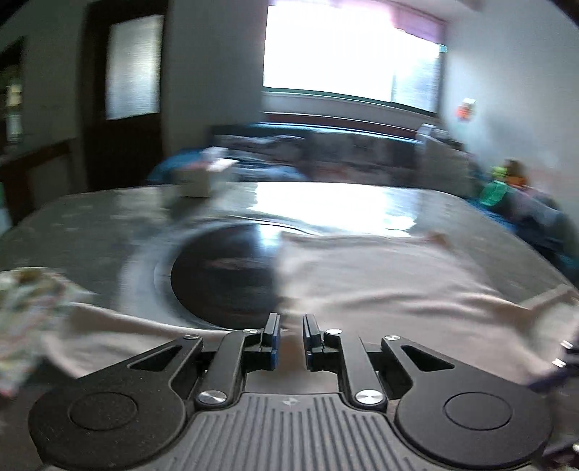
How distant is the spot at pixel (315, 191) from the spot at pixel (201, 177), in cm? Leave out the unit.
23.9
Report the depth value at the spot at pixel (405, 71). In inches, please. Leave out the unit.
90.4
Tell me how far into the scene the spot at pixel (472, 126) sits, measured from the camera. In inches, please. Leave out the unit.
85.9
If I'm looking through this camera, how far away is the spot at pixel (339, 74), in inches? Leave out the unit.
91.7
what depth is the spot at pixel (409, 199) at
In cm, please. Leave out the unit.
55.2
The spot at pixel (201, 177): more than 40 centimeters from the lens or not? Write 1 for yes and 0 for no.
1
